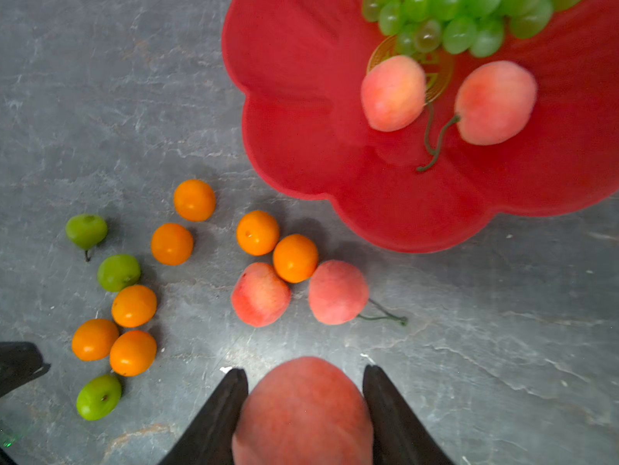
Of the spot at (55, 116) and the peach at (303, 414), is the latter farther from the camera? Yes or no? no
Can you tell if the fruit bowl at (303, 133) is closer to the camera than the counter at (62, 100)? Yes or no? yes
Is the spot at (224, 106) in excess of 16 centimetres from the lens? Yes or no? yes
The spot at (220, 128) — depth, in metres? Close to 0.234 metres.
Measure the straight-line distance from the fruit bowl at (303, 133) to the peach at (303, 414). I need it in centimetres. approx 16.7 centimetres
